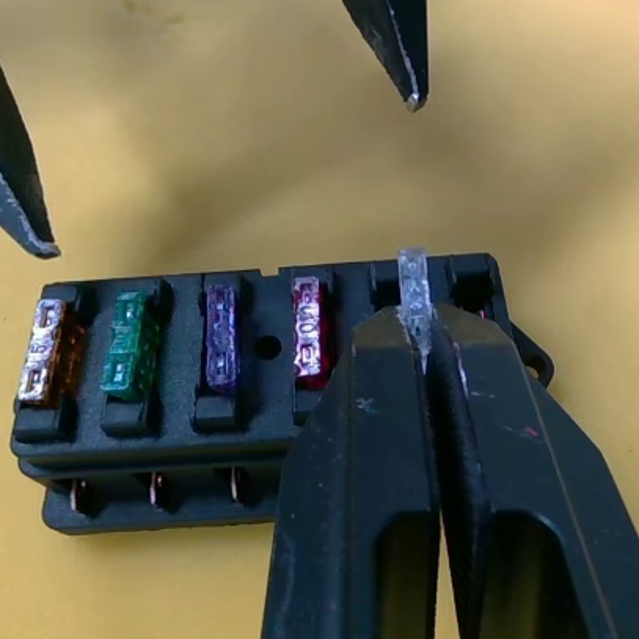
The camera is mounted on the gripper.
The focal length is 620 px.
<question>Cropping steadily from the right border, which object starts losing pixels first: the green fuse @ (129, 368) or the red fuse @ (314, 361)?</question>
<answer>The red fuse</answer>
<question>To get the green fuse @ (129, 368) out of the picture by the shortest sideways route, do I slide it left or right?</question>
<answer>Left</answer>
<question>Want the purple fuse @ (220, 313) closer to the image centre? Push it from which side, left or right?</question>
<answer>Left</answer>
